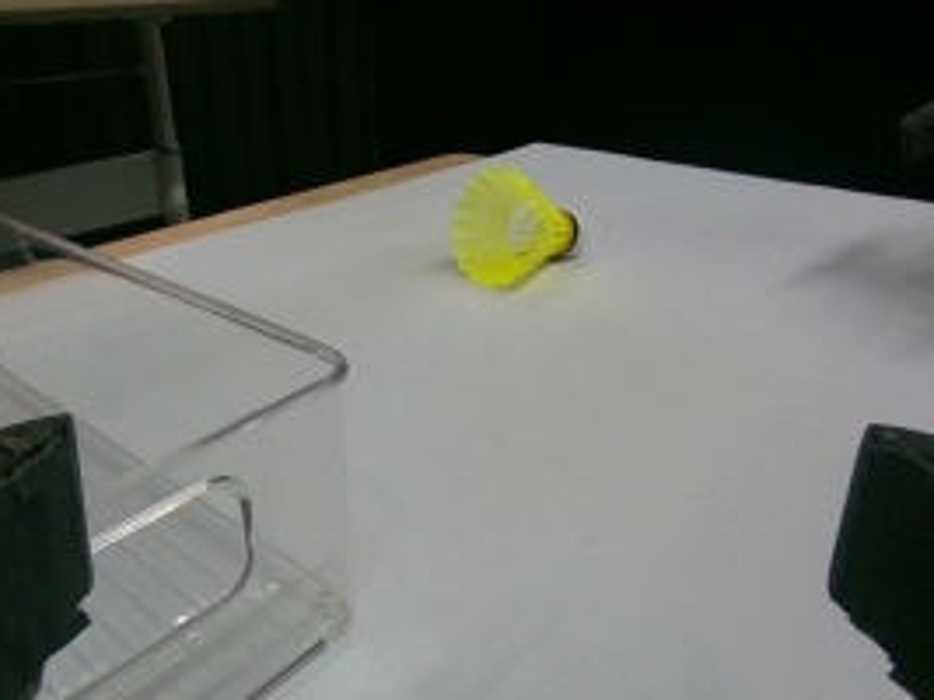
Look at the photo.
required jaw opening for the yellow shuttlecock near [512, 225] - 6.3 centimetres
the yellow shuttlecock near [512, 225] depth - 43.6 centimetres
